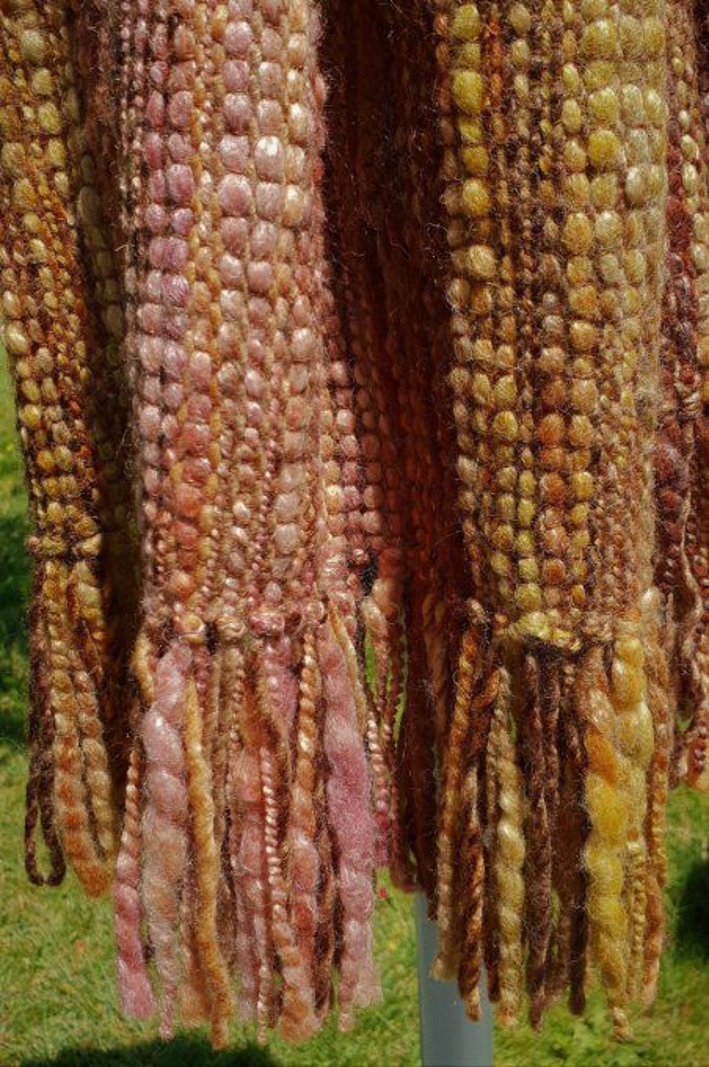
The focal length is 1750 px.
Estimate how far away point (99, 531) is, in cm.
61.3
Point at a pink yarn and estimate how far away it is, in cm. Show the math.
Pixel: (350, 827)
Opposite edges: (328, 623), (350, 1025)
Size in pixels = sqrt((350 - 328)^2 + (1025 - 623)^2) = 403 px
Actual size ≈ 13.6 cm
Depth = focal length * actual size / size in pixels = 1750 * 13.6 / 403 = 59.1 cm
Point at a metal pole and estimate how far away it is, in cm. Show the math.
Pixel: (447, 1011)
Opposite edges: (418, 895), (466, 1066)
Size in pixels = sqrt((466 - 418)^2 + (1066 - 895)^2) = 178 px
Actual size ≈ 7.4 cm
Depth = focal length * actual size / size in pixels = 1750 * 7.4 / 178 = 72.8 cm
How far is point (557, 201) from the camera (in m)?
0.528
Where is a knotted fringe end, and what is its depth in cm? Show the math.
Pixel: (247, 835)
Opposite edges: (221, 1045), (256, 637)
Size in pixels = sqrt((256 - 221)^2 + (1045 - 637)^2) = 409 px
Actual size ≈ 13.5 cm
Depth = focal length * actual size / size in pixels = 1750 * 13.5 / 409 = 57.8 cm
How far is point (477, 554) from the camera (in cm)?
56.5
